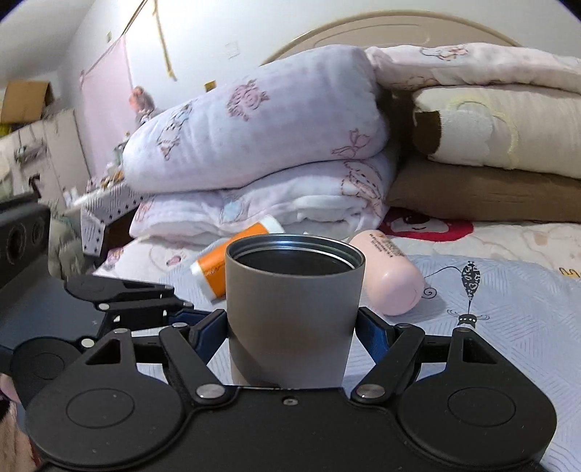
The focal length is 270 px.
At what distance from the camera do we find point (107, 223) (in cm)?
101.3

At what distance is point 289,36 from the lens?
2.587 feet

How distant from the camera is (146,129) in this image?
533mm

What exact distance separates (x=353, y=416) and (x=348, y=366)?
0.617 feet

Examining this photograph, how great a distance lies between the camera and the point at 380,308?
0.256 metres

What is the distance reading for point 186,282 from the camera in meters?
0.425

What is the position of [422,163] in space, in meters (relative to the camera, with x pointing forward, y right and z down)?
(0.443, 0.243, -0.165)

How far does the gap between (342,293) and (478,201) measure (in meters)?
0.421

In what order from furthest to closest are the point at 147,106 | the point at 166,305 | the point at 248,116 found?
the point at 147,106 > the point at 248,116 > the point at 166,305

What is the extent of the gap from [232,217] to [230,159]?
0.112m

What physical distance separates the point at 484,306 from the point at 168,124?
0.629 meters

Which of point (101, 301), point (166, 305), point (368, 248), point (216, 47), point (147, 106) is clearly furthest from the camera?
point (147, 106)

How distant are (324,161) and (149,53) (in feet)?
4.934

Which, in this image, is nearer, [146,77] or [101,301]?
[101,301]

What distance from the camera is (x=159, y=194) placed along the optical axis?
58.6 centimetres

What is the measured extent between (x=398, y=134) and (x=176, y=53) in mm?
1264

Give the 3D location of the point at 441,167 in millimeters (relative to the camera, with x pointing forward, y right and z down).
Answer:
(414, 266, -150)

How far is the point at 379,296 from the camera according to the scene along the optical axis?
0.251 metres

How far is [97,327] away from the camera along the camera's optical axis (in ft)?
0.375

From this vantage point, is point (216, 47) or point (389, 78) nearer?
point (389, 78)

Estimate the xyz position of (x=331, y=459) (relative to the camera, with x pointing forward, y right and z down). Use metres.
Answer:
(0.038, 0.007, 0.037)

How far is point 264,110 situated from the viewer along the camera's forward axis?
37.3 cm

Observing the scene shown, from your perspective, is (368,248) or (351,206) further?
(351,206)
